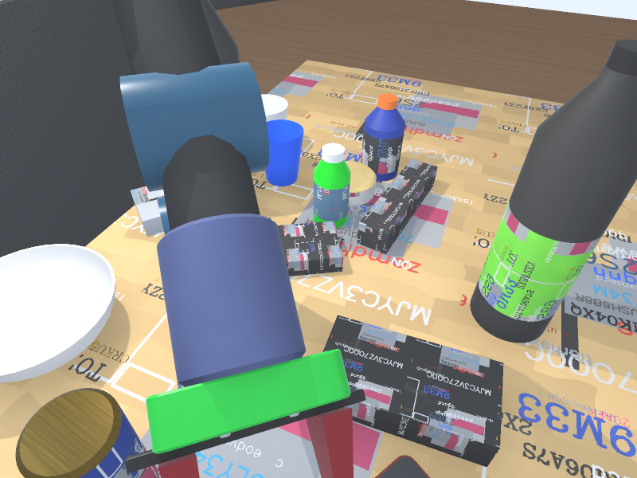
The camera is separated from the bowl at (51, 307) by 51.8 cm.
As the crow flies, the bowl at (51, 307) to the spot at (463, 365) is 47.0 cm.
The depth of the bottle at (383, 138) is 67.5 cm.
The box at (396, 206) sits 61.7 cm from the camera.
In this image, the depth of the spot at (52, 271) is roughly 52.6 cm.
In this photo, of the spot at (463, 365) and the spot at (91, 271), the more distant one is the spot at (91, 271).
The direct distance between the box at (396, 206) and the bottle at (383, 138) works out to 12.5 cm.
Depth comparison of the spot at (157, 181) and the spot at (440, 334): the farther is the spot at (440, 334).
